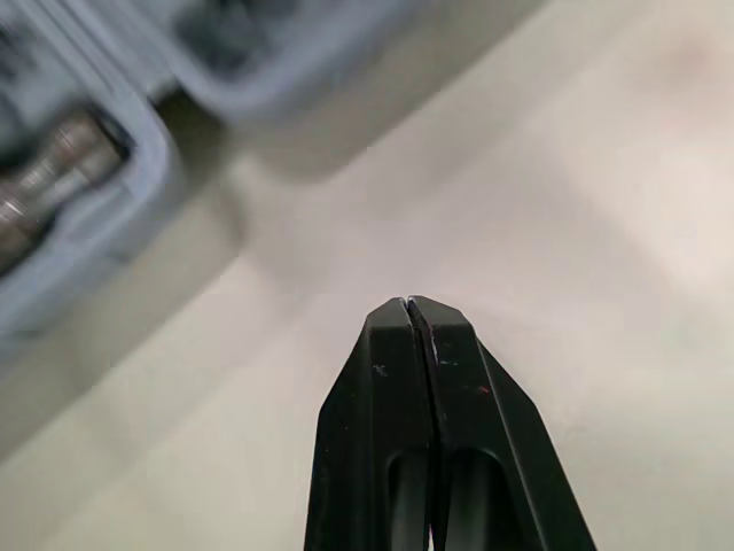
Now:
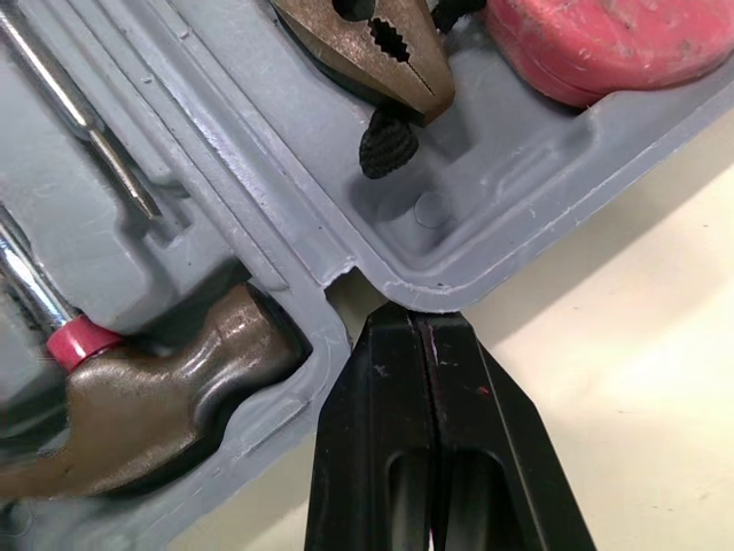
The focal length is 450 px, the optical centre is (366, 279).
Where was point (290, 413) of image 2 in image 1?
moved
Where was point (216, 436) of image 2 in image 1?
moved
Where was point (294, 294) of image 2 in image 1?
moved
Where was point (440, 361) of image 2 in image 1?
on the gripper
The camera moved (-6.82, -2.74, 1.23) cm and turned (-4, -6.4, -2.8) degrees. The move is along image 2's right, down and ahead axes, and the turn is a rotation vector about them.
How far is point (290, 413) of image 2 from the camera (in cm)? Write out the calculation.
In image 1: it moved, so can't triangulate
Depth by eye ≈ 8.2 cm
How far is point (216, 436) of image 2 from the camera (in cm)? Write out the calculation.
In image 1: it moved, so can't triangulate
Depth by eye ≈ 8.4 cm
